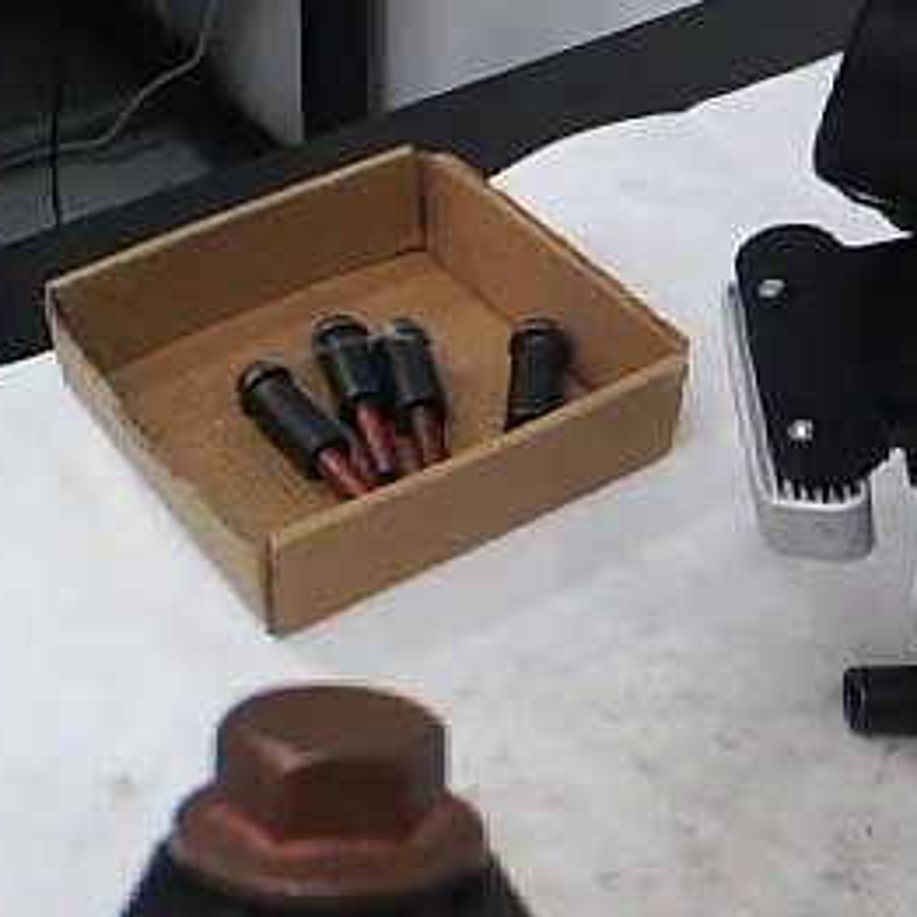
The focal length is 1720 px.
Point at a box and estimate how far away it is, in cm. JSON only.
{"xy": [397, 236], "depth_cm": 63.9}
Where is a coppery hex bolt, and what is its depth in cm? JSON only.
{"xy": [327, 806], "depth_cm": 10.5}
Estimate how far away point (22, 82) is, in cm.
220.2
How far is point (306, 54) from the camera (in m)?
1.754
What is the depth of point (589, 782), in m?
0.466
